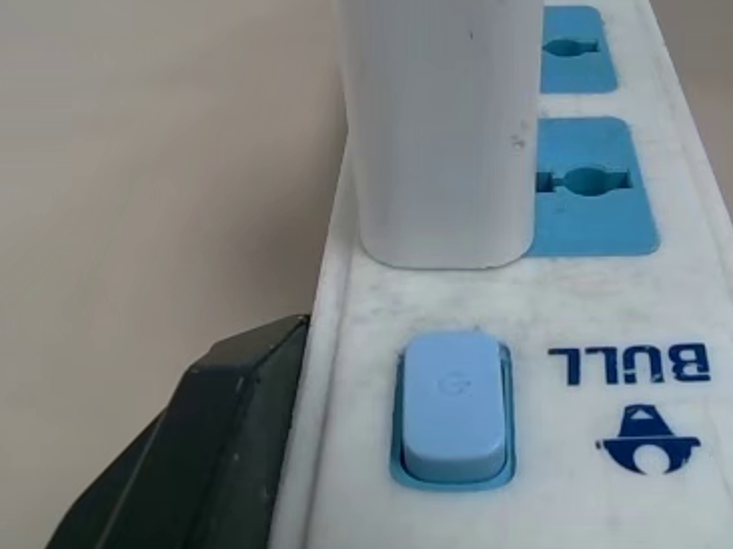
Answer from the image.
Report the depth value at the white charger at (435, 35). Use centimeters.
8.3 centimeters
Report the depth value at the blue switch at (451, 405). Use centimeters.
8.2 centimeters
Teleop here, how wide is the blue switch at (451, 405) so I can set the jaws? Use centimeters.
1.2 centimeters
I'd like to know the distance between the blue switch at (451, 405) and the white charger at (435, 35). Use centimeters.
3.9 centimeters
